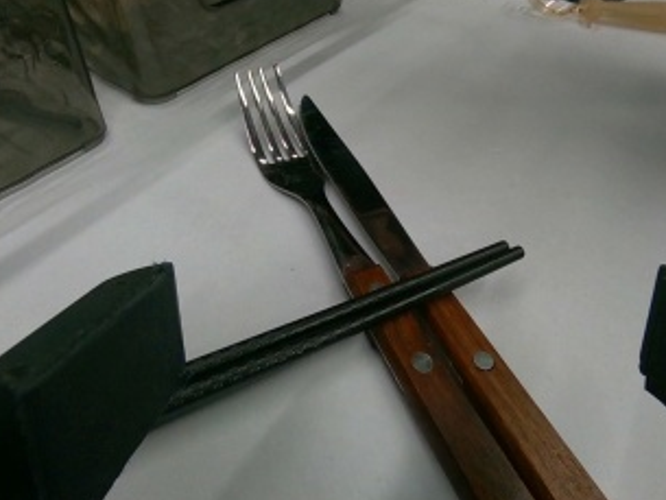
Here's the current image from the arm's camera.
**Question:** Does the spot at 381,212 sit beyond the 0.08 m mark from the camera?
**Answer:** Yes.

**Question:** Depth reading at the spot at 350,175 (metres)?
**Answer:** Around 0.187 m.

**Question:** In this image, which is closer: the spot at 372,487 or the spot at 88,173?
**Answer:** It's the spot at 372,487.

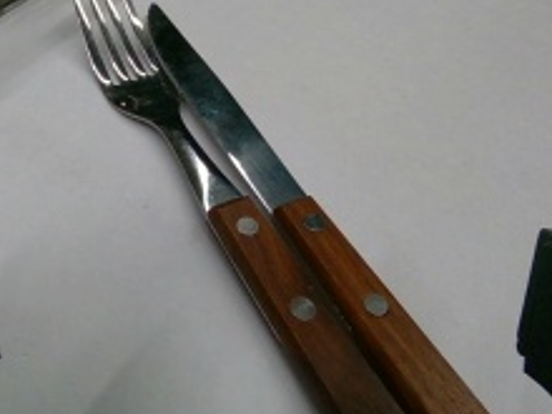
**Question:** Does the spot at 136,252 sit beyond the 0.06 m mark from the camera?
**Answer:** Yes.

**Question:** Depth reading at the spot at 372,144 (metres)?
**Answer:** Around 0.188 m.

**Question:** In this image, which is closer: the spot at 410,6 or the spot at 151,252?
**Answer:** It's the spot at 151,252.

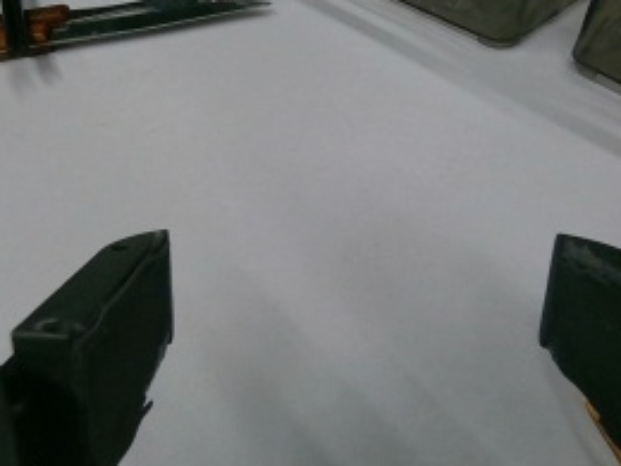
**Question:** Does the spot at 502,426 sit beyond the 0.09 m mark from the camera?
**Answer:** Yes.

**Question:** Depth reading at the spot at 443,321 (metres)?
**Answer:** Around 0.144 m.

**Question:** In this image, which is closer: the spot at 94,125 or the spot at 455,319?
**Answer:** It's the spot at 455,319.

